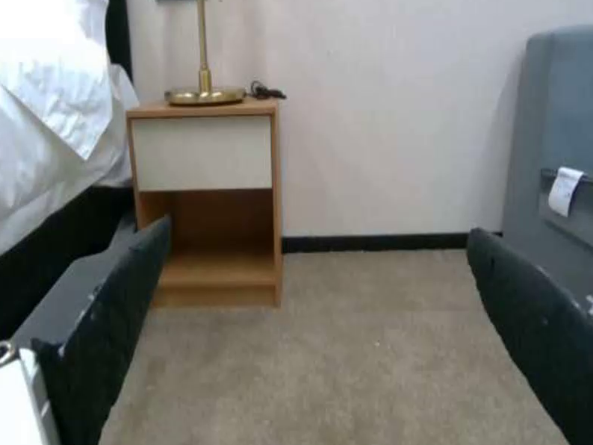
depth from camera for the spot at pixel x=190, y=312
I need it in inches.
41.5
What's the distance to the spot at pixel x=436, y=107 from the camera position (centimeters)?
127.8
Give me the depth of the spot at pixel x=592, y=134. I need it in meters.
1.124
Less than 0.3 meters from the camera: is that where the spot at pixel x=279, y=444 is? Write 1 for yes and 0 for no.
0
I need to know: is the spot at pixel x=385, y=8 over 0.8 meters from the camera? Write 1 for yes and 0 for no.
1
